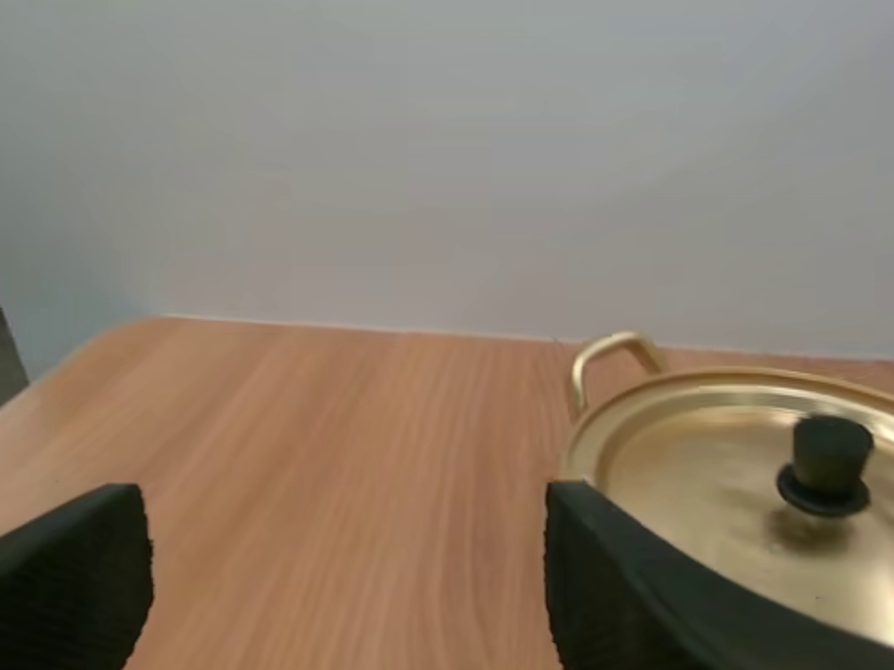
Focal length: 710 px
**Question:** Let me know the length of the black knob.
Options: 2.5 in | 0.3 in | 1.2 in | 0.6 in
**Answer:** 1.2 in

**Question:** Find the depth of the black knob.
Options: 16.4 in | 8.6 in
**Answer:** 8.6 in

